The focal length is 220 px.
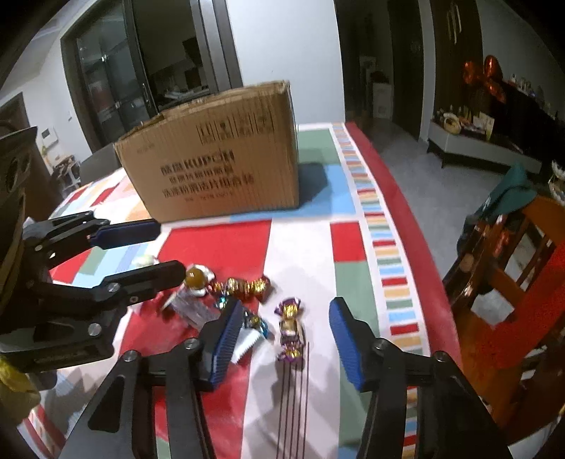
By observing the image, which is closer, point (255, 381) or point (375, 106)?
point (255, 381)

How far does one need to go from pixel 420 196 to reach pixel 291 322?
164.0 centimetres

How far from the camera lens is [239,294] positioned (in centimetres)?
19.2

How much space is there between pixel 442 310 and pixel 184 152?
0.317 metres

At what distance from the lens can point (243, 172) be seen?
24.0cm

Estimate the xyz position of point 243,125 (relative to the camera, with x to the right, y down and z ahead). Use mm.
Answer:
(-43, -119, 196)

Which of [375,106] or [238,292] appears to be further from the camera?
[375,106]

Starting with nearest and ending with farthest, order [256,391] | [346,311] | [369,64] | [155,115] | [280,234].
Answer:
[346,311], [256,391], [280,234], [155,115], [369,64]

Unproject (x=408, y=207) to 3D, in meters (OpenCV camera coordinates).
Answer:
(0.160, -0.047, 0.252)

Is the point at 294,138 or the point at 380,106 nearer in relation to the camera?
the point at 294,138

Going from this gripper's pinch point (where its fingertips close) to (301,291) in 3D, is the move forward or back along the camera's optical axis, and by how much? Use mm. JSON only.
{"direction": "forward", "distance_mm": 72}

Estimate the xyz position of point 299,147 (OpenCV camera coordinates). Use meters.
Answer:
(0.030, -0.204, 0.431)

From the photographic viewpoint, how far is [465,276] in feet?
0.790

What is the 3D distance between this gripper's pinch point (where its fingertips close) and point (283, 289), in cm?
7.6

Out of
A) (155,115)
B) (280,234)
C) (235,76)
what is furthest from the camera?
(155,115)

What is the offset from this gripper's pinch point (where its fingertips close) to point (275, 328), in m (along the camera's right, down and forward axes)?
(-0.010, 0.037, 0.050)

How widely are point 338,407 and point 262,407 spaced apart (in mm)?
58

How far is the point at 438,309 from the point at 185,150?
12.24 inches

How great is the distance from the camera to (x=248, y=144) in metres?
0.213

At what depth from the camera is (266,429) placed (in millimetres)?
118

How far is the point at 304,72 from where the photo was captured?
97.3cm

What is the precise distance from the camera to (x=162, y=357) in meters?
0.070

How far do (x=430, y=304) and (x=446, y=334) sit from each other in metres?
0.035

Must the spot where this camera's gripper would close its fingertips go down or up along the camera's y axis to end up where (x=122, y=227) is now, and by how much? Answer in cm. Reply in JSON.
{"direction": "up", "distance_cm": 4.8}

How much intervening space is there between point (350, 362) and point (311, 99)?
1.383 metres

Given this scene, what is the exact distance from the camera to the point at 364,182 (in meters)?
0.308

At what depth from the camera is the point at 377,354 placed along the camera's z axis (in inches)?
2.78
